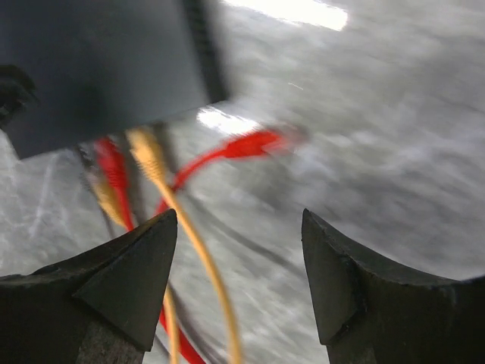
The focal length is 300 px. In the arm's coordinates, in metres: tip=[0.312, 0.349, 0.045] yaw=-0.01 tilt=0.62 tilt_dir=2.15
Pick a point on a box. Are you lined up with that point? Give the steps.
Box: pixel (98, 68)
Going straight down, the gripper lands at: (259, 194)
Gap right in the picture ≈ -0.079 m
Gap up in the picture ≈ 0.070 m
Picture right, in the arm's axes = (cos(yaw), sin(yaw)) = (cos(-0.01), sin(-0.01)) = (1.000, -0.010)
Picture up, in the arm's axes = (-sin(yaw), cos(yaw)) = (0.010, 1.000)
Move = gap right × picture right + gap up × picture up = -0.079 × (1.000, -0.010) + 0.070 × (0.010, 1.000) = (-0.078, 0.071) m
Goal = tip + move = (0.312, 0.349) + (-0.078, 0.071) = (0.234, 0.420) m
Distance to move = √((-0.078)² + 0.071²) = 0.105 m
Lined up (within 0.02 m)? 0.105 ≥ 0.02, so no
